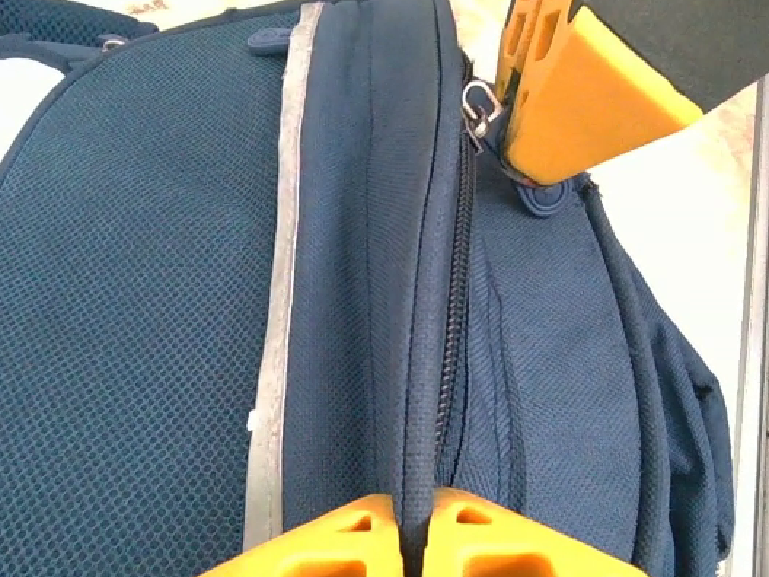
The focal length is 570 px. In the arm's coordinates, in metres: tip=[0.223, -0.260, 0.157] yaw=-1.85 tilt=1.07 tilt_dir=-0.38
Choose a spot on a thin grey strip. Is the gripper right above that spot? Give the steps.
Thin grey strip: pixel (267, 421)
Going straight down, the gripper lands at: (409, 516)
Error right in the image ≈ -0.027 m
Error up in the image ≈ 0.020 m
Image right, in the arm's axes = (cos(yaw), sin(yaw)) = (cos(-1.85), sin(-1.85)) = (-0.276, -0.961)
Image up, in the arm's axes = (-sin(yaw), cos(yaw)) = (0.961, -0.276)
Move = error right · image right + error up · image up = -0.027 · (-0.276, -0.961) + 0.020 · (0.961, -0.276) = (0.027, 0.020) m
Goal = tip + move = (0.223, -0.260) + (0.027, 0.020) = (0.250, -0.240) m
Distance to move = √(0.027² + 0.020²) = 0.034 m
Lined up (within 0.02 m)? 0.034 ≥ 0.02, so no
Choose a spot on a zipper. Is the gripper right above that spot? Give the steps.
Zipper: pixel (476, 120)
Going straight down, the gripper lands at: (409, 516)
Error right in the image ≈ 0.013 m
Error up in the image ≈ 0.087 m
Image right, in the arm's axes = (cos(yaw), sin(yaw)) = (cos(-1.85), sin(-1.85)) = (-0.276, -0.961)
Image up, in the arm's axes = (-sin(yaw), cos(yaw)) = (0.961, -0.276)
Move = error right · image right + error up · image up = 0.013 · (-0.276, -0.961) + 0.087 · (0.961, -0.276) = (0.080, -0.037) m
Goal = tip + move = (0.223, -0.260) + (0.080, -0.037) = (0.303, -0.297) m
Distance to move = √(0.080² + (-0.037)²) = 0.088 m
Lined up (within 0.02 m)? 0.088 ≥ 0.02, so no
